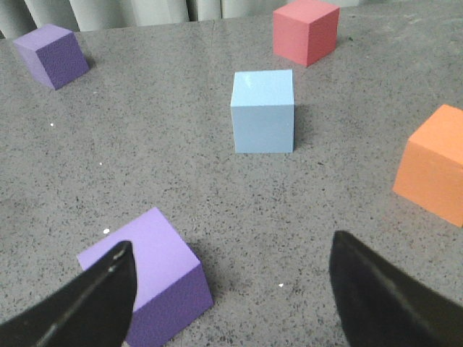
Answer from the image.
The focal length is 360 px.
Side offset from my fingertips to the red cube at (304, 23) (cm)? I'd say 8.8 cm right.
Right or left: which way to slide the gripper toward the purple cube at (174, 294)? Left for the purple cube at (174, 294).
What is the vertical displacement of the red cube at (304, 23) from the gripper axis in the gripper frame (cm)? Looks like 8.0 cm up.
What is the depth gap between the gripper fingertips and the red cube at (304, 23), along the approach direction only (cm)? Approx. 37.9 cm.
In the gripper's frame, what's the up/down move from the current aim to the purple cube at (174, 294) (cm)? Move 8.4 cm down.
